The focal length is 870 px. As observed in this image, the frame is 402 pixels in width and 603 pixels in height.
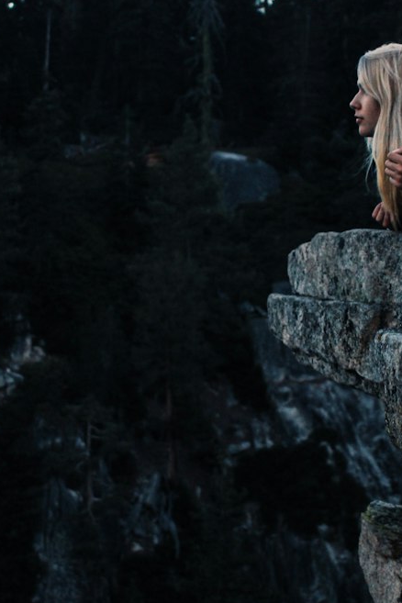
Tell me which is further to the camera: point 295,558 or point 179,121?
point 179,121

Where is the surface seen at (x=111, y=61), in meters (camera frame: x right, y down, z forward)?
(-5.00, -13.43, 47.87)

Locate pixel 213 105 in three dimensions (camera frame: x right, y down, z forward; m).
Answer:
(0.68, -10.80, 46.98)

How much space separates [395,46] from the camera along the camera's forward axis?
4.16m

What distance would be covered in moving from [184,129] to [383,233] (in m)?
30.0

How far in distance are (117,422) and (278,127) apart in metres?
19.3

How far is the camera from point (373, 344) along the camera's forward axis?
372 cm

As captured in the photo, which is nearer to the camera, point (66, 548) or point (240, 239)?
point (66, 548)

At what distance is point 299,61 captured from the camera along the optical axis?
42.6 meters

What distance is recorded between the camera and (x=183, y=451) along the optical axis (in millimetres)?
31443

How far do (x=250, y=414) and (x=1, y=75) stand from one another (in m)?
18.2

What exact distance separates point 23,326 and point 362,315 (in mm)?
27952

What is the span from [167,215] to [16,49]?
1835cm

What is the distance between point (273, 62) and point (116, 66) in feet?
28.5

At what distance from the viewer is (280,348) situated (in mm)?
33941

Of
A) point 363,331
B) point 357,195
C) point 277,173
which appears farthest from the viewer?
point 277,173

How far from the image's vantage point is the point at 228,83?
48109 mm

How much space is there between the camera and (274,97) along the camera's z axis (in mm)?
46690

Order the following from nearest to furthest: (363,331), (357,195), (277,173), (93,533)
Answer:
(363,331) < (93,533) < (357,195) < (277,173)

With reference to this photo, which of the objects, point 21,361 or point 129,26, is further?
point 129,26

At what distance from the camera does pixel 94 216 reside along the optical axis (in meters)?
35.8

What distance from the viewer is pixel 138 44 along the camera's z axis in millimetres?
46607

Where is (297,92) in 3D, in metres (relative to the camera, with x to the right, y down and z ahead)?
(4.79, -10.37, 42.19)
